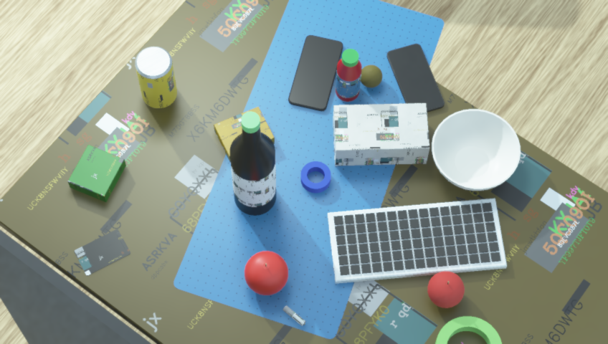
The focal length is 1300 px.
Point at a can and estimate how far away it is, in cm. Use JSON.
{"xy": [156, 77], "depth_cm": 228.9}
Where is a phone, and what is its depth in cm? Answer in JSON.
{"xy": [315, 73], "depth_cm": 242.2}
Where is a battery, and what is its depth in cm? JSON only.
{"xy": [294, 315], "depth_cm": 222.1}
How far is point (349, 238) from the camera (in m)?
2.275
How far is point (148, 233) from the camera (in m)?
2.293
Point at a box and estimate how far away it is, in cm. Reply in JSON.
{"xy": [97, 173], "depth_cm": 231.0}
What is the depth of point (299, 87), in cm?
241.0
